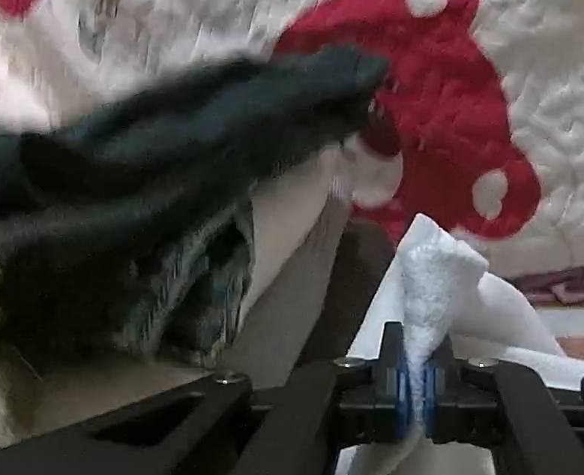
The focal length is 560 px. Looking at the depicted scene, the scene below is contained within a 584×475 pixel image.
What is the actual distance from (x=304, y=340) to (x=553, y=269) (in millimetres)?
246

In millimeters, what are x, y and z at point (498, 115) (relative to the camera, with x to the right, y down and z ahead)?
(152, -91, 393)

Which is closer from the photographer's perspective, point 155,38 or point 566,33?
point 566,33

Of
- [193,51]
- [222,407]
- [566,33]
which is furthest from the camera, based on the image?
[193,51]

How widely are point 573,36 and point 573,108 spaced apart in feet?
0.179

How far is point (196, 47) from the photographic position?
0.492 m

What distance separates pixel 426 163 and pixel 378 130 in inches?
1.85

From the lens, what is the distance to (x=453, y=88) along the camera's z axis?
1.316ft

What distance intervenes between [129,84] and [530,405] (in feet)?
1.758

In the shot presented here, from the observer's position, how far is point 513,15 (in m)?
0.356

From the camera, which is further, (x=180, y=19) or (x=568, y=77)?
(x=180, y=19)

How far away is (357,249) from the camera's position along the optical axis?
0.391 metres

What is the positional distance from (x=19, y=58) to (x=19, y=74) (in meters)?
0.020

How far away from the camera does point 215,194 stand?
188 millimetres

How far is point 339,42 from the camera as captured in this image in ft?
1.395

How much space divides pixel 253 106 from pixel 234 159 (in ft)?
0.085

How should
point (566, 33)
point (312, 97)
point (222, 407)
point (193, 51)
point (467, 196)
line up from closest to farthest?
point (222, 407)
point (312, 97)
point (566, 33)
point (467, 196)
point (193, 51)

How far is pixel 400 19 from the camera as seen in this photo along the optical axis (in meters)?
0.398

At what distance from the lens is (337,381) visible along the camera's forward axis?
0.103 m

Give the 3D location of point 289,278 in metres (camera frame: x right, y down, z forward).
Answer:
(-0.002, 0.020, 0.281)

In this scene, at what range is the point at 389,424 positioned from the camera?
10.0cm

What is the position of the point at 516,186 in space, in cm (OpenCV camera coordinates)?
(17.2, -3.9, 40.9)

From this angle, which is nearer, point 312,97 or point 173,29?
point 312,97
